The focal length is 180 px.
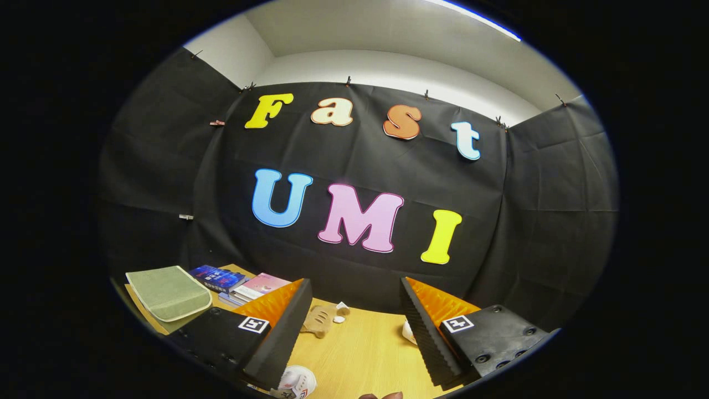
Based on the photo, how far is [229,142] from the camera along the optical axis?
0.905 m

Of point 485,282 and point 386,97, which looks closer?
point 485,282

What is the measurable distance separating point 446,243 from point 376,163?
57.1 cm

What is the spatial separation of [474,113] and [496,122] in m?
0.198

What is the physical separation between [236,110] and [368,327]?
1.673 metres

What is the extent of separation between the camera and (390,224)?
83.8 cm

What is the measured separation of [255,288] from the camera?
1.783ft

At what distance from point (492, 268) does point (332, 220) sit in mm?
935

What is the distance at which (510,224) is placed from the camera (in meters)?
0.772

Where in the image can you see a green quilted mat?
(167,294)

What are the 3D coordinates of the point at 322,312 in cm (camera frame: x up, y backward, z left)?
(-43.6, -54.1, 13.6)

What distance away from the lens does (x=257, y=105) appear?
0.913 metres

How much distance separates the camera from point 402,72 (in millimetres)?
937

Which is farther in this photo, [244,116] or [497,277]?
[244,116]

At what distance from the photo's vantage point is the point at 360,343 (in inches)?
17.29

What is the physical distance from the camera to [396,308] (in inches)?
31.05

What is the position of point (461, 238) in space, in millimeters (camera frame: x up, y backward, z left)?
(-190, -826, -522)

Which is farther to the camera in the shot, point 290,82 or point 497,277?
point 290,82

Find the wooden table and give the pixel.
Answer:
(354, 354)
